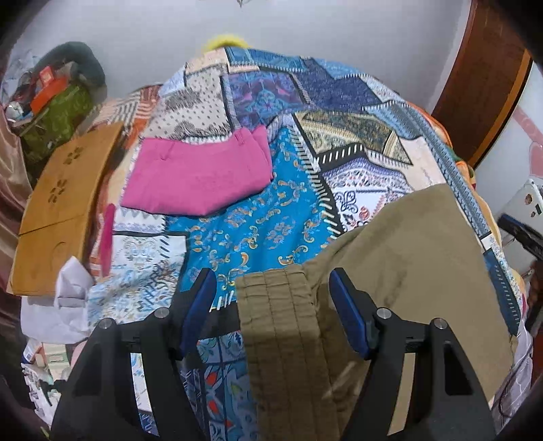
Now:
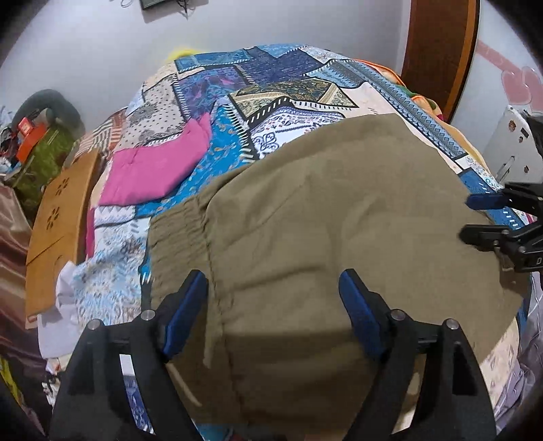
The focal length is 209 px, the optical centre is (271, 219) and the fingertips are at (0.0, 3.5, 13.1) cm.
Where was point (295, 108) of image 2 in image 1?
[369, 161]
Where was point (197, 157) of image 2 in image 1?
[255, 184]
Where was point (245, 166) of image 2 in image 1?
[337, 233]
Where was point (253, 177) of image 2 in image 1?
[361, 254]
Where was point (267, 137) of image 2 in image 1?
[348, 196]
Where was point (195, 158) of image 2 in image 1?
[253, 185]
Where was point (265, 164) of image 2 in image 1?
[369, 239]
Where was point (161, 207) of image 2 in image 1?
[199, 227]
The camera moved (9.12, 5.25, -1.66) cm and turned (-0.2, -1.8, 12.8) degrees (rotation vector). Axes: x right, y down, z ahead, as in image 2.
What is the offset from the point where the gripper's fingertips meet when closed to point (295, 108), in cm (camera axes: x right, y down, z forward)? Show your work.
Same point in image 1: (369, 161)
Lens distortion: too large to triangulate
Depth by eye ≈ 27.9 cm
Right of the camera ≈ 3.4 cm
Down from the camera ≈ -16.5 cm
Offset = (right, down, depth) − fingertips = (3.4, -16.5, 27.9) − (0.0, 3.5, 13.1) = (3.4, -20.0, 14.8) cm
Between the fingers? no
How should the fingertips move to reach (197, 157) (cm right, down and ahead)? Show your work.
Same point in image 1: (255, 184)
Lens distortion: too large to triangulate
Depth by eye ≈ 29.4 cm
Right of the camera ≈ -11.4 cm
Down from the camera ≈ -9.4 cm
Offset = (right, down, depth) − fingertips = (-11.4, -9.4, 29.4) − (0.0, 3.5, 13.1) = (-11.4, -12.9, 16.3) cm
Between the fingers? no
